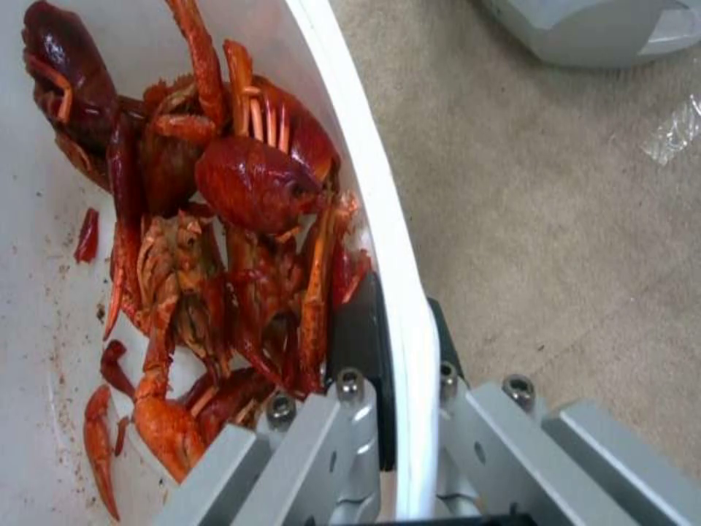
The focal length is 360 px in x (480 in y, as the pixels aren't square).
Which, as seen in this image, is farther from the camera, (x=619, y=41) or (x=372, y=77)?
(x=372, y=77)

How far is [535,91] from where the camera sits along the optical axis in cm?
64.2

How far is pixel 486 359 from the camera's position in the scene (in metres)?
0.699

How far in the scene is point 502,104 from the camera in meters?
0.667

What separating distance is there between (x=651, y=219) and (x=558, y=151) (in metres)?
0.163

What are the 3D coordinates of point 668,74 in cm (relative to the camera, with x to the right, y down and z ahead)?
(51.1, -23.3, 56.9)

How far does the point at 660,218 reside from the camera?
57.5 centimetres

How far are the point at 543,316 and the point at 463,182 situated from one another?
238 millimetres

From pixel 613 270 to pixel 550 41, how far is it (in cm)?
30.4

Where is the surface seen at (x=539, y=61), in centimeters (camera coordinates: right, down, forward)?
(34.1, -27.9, 63.8)

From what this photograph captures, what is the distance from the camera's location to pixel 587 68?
1.930 ft

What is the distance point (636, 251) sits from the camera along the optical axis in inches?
23.17

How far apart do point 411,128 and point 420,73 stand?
0.084m

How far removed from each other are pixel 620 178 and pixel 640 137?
5.6 cm

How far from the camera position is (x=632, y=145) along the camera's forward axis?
0.588 metres

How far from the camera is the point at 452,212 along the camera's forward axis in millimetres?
714

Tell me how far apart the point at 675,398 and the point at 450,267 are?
0.386m

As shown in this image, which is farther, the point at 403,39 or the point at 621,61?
the point at 403,39

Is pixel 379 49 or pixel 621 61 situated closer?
pixel 621 61

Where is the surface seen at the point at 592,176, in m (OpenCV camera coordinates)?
(0.418, -0.117, 0.610)

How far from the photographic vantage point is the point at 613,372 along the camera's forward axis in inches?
23.93
